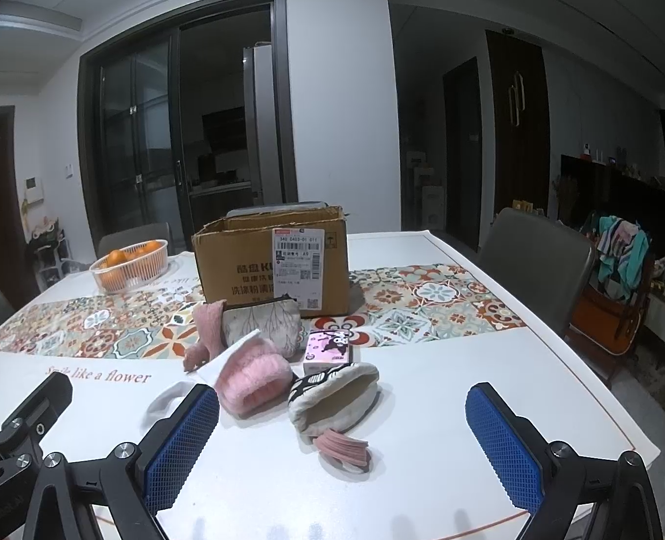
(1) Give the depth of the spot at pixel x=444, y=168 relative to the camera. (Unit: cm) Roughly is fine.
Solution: 350
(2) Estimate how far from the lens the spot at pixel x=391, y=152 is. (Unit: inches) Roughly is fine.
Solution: 63
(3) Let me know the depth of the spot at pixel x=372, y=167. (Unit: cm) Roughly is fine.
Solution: 163
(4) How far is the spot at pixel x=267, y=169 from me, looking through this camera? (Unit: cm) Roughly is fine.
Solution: 178
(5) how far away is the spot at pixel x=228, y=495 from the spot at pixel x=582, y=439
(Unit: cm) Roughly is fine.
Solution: 35
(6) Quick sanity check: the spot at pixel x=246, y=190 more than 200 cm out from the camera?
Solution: yep
